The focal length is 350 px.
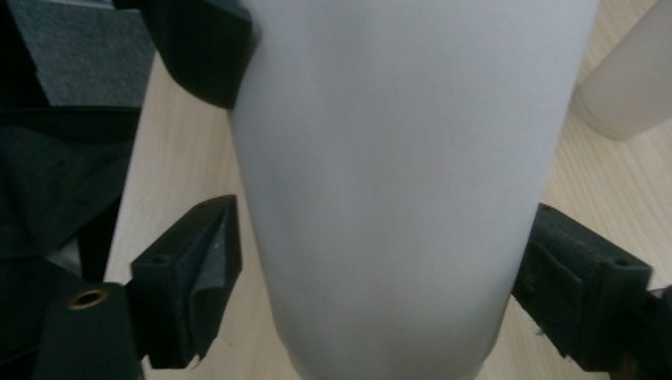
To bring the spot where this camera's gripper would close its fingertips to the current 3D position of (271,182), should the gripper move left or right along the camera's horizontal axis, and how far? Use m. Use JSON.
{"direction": "left", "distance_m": 0.020}

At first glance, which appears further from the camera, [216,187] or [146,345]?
[216,187]

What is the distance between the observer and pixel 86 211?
0.849 feet

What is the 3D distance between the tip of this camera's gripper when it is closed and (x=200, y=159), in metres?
0.13

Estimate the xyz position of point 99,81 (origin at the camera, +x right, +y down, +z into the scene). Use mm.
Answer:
(-654, -300, 947)

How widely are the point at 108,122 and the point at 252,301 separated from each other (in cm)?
31.3

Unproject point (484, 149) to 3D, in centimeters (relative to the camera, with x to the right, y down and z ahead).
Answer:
(2.2, -0.6, 5.2)

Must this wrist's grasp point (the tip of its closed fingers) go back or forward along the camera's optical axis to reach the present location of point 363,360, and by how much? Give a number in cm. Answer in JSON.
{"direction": "back", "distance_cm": 3.9}

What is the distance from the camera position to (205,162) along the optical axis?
0.20m

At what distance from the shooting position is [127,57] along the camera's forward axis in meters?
1.00

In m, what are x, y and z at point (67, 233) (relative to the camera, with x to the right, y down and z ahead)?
(-0.193, 0.032, 0.246)

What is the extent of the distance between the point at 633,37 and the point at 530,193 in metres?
0.27

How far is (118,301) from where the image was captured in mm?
59

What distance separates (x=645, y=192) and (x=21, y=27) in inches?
55.42

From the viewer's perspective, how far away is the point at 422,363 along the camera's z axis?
7.3 cm

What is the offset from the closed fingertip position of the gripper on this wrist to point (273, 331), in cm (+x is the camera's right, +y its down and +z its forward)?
(-3.9, 6.4, 5.8)

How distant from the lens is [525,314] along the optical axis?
0.650 feet

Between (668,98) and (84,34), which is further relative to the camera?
(84,34)

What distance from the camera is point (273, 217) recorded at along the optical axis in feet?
0.21

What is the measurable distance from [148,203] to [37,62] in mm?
1093

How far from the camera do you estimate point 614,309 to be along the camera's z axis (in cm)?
6.3

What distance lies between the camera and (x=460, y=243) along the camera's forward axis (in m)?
0.06

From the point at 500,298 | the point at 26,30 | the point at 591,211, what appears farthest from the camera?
the point at 26,30

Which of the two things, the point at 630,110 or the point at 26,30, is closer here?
the point at 630,110

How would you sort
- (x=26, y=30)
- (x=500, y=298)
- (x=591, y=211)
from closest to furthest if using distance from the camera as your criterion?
(x=500, y=298)
(x=591, y=211)
(x=26, y=30)

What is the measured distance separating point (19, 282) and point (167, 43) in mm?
258

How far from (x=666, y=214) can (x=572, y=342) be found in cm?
27.1
